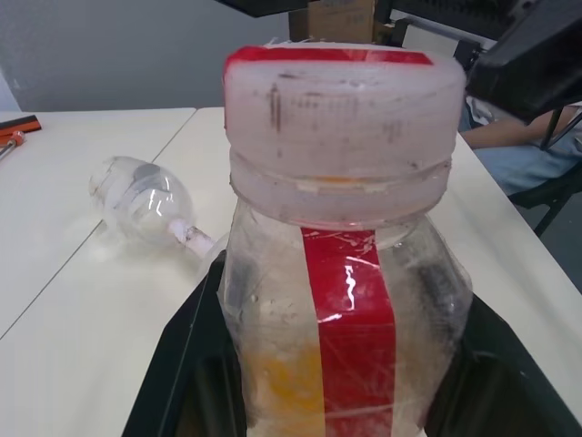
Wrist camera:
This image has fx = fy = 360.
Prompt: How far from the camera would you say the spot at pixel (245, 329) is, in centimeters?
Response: 6.1 centimeters.

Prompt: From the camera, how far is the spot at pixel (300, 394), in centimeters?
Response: 6.1 centimeters.

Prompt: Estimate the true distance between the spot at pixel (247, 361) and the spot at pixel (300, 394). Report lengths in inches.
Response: 0.4 inches.

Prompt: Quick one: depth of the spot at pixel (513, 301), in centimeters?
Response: 24.7 centimeters.

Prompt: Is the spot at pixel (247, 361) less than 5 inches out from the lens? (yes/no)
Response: Yes.

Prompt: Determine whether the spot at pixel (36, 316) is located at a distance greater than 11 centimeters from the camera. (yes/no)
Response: Yes.

